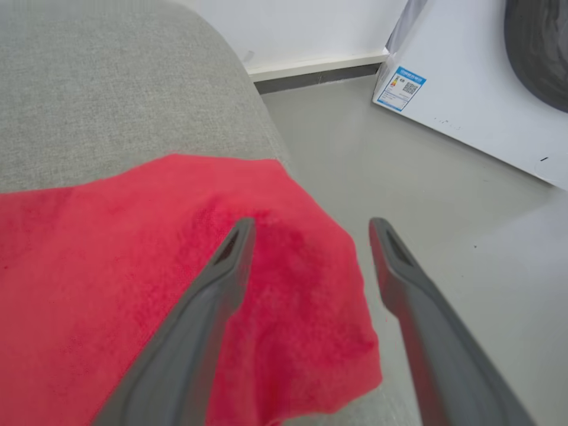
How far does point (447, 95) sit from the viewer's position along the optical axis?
578 millimetres

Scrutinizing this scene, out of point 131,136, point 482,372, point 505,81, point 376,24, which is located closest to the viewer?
point 482,372

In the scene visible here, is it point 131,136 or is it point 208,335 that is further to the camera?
point 131,136

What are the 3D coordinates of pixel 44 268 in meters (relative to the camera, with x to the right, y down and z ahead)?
(-0.100, 0.023, 0.125)

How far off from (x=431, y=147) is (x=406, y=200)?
0.535 ft

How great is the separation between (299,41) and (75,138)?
54.5 cm

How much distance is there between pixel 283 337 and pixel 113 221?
0.299 ft

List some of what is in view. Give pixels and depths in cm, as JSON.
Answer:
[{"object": "floor", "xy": [374, 165], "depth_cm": 59.3}]

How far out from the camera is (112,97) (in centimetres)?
19.4

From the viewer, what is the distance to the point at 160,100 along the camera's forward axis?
0.20 m

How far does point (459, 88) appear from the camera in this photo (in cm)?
55.6

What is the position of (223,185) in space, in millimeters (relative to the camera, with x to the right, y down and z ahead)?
(-30, -14, 146)

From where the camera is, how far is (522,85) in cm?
50.1

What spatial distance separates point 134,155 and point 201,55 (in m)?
0.11

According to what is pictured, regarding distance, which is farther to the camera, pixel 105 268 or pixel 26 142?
pixel 26 142

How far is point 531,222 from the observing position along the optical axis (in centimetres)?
59.5

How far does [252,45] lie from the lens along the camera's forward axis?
567mm

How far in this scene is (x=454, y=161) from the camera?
62.7 cm
